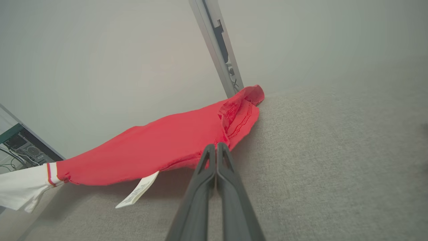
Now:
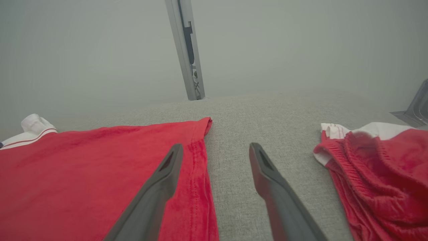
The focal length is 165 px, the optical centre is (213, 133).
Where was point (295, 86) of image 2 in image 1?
[356, 60]
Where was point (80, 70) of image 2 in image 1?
[126, 92]
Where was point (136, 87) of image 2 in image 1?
[177, 98]
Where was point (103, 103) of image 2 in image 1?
[151, 119]
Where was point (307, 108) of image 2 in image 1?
[395, 93]
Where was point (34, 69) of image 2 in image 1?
[91, 99]
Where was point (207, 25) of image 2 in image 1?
[238, 16]
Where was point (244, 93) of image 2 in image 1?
[291, 81]
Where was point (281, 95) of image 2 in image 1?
[349, 79]
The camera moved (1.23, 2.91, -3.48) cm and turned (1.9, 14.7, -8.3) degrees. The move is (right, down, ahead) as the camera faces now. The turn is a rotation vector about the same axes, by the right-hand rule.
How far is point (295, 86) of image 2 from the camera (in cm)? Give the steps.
In image 1: (356, 60)
Lens distortion: too large to triangulate
Depth by eye ≈ 64.1 cm
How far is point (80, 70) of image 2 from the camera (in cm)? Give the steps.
In image 1: (126, 92)
Lens distortion: small
With the camera's turn undone = (126, 92) rotated by (-1.9, -14.7, 8.3) degrees = (72, 73)
Parallax in x = 72 − 80 = -8 px, too small to triangulate
Depth by eye ≈ 58.7 cm
